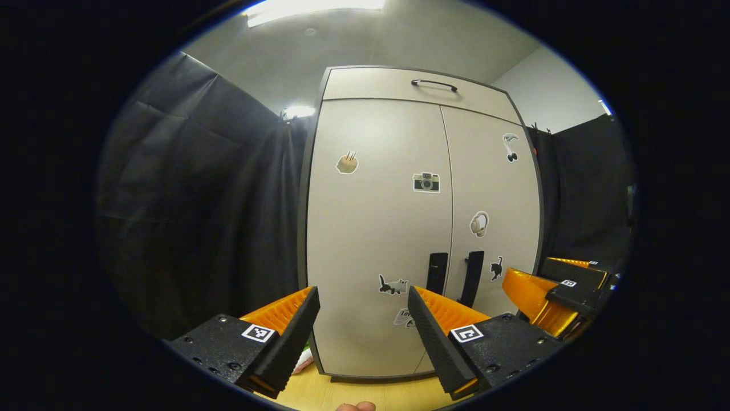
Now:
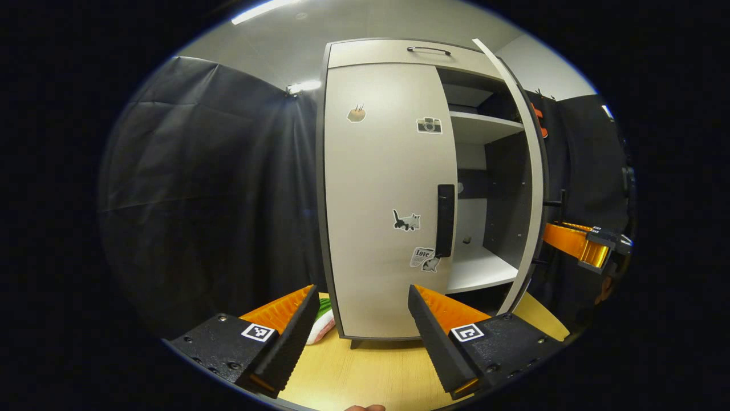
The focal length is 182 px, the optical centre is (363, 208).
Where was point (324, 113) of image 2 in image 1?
[312, 156]
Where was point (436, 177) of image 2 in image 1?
[429, 242]
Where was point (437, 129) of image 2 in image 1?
[434, 187]
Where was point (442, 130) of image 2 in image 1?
[440, 188]
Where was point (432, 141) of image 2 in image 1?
[428, 201]
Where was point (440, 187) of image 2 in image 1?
[432, 256]
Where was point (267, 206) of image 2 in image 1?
[247, 239]
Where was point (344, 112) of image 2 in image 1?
[334, 159]
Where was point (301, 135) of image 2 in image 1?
[290, 165]
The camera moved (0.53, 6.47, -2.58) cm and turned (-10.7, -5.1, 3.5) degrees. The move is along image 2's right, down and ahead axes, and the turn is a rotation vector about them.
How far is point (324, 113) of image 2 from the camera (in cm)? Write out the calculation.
In image 1: (312, 156)
Lens distortion: too large to triangulate
Depth ≈ 32.0 cm
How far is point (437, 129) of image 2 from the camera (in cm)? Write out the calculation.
In image 1: (434, 187)
Lens distortion: too large to triangulate
Depth ≈ 29.5 cm
